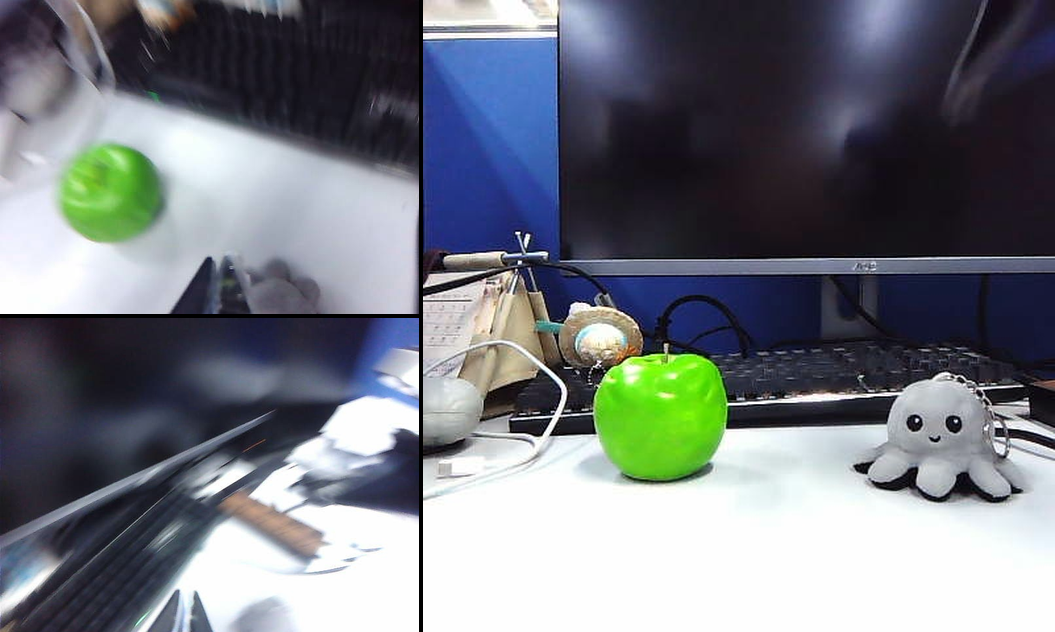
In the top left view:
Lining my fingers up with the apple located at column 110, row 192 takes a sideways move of 11 cm left.
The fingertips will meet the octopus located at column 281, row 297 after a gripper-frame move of 3 cm right, 18 cm down and 10 cm forward.
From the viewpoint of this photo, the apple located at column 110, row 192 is 31 cm away.
